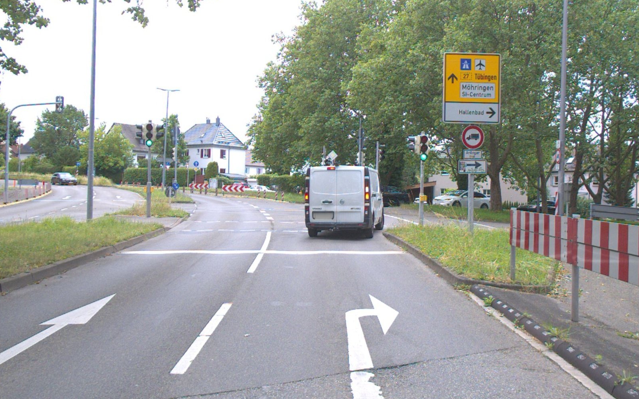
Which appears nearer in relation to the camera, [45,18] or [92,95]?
[45,18]

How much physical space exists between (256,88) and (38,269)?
57773 millimetres

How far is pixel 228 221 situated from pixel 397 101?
13.9 m

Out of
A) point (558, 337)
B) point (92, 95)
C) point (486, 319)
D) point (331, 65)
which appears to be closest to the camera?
point (558, 337)

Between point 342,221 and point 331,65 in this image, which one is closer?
point 342,221

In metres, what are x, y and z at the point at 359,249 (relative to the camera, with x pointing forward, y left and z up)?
(15.26, -0.95, -1.12)

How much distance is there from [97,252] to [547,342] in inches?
381

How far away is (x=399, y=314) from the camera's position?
773 cm

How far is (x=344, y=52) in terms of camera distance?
54.0 metres

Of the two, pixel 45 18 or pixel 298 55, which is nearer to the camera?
pixel 45 18

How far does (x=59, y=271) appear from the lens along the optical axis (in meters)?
11.1

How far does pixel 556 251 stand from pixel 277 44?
60.2 meters

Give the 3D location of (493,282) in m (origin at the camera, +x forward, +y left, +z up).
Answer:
(9.43, -2.56, -1.16)

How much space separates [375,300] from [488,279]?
202cm

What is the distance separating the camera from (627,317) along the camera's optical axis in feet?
25.2

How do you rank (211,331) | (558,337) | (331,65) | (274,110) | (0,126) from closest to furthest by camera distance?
(558,337)
(211,331)
(0,126)
(331,65)
(274,110)

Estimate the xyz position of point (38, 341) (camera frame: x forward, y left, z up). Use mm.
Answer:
(6440, 2744, -1323)

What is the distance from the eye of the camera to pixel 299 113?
2189 inches

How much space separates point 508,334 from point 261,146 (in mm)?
56157

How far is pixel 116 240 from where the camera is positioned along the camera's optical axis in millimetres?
15471

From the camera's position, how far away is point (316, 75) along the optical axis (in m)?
52.1

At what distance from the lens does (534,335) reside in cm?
658

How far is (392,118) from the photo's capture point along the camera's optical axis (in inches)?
1414
